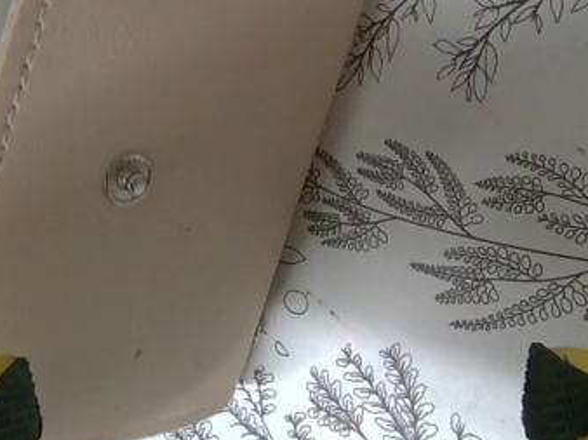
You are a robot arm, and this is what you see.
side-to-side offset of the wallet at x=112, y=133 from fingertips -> left: 2.6 centimetres
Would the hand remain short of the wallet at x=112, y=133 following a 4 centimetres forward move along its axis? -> no
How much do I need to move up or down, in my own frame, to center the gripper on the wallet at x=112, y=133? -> up: 2.5 centimetres
